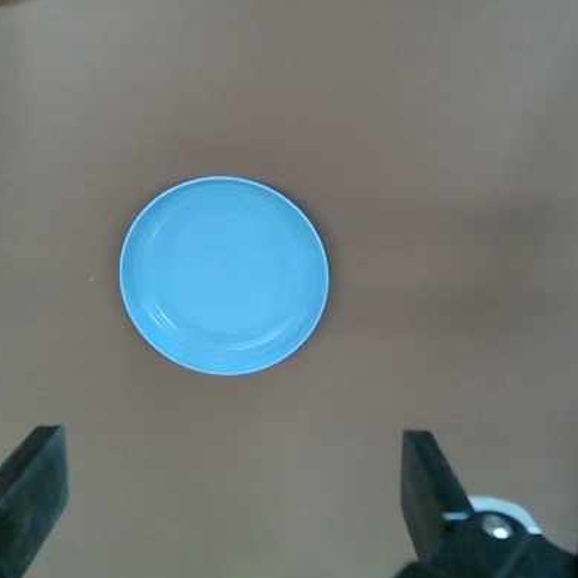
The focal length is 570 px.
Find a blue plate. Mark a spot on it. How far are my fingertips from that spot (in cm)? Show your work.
Where the fingertips would meet: at (239, 444), depth ≈ 16.4 cm
Blue plate: at (223, 274), depth ≈ 56.1 cm
Ahead = object depth - fingertip depth = 56.1 - 16.4 = 39.7 cm
Right of the fingertips ≈ -4.1 cm
Down from the fingertips ≈ -2.2 cm
Total distance = √(ahead² + right² + down²) = √(39.7² + (-4.1)² + (-2.2)²) = 40.0 cm
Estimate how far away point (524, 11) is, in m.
0.50
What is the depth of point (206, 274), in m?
0.56
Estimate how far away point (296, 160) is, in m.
0.54
